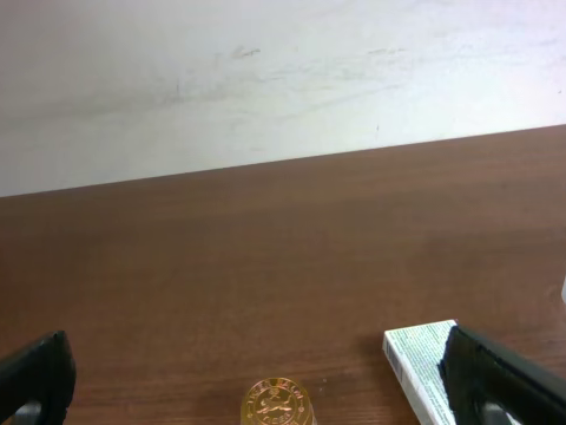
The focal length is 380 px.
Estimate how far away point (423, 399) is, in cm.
22.1
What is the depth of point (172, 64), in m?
0.548
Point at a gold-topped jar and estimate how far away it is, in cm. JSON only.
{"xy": [277, 405], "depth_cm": 20.5}
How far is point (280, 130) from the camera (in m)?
0.595
